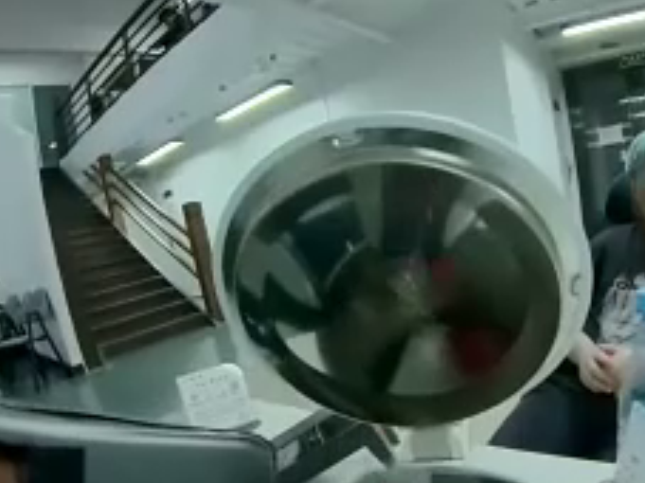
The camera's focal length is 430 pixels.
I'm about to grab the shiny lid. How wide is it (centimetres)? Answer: Best guess: 11.1 cm.
